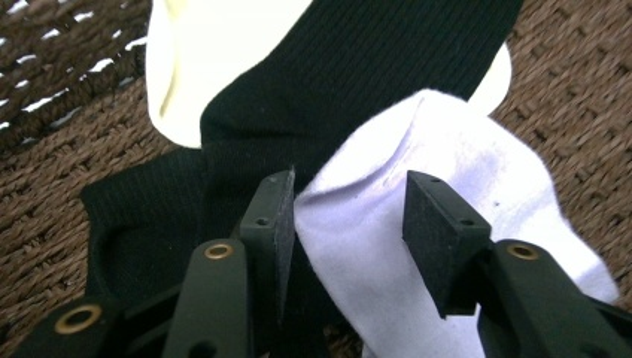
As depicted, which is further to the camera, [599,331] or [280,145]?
[280,145]

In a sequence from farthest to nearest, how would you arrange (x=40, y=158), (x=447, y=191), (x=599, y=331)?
1. (x=40, y=158)
2. (x=447, y=191)
3. (x=599, y=331)

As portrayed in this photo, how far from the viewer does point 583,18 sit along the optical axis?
0.148 meters

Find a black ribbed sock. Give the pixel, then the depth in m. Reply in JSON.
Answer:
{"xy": [351, 82], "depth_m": 0.120}

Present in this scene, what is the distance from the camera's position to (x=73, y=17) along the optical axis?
0.115m

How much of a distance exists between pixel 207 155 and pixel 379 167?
0.058 metres

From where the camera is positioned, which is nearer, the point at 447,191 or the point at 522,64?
the point at 447,191

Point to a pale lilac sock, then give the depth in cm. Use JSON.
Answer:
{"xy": [447, 172], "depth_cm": 10.0}

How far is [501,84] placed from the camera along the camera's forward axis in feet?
0.409

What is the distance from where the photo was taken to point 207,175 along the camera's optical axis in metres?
0.098

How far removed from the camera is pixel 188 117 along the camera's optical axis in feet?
0.410

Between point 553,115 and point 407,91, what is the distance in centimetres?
7.5

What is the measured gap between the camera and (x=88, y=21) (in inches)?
4.71

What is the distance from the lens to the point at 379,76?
4.71 inches

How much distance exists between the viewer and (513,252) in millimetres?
66

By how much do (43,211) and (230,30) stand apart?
11.3 cm

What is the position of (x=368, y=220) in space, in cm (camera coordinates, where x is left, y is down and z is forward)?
(-1.6, 1.2, 9.9)

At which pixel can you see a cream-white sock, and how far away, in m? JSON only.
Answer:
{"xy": [216, 51], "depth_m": 0.126}

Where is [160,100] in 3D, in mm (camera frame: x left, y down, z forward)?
(60, -30, 123)
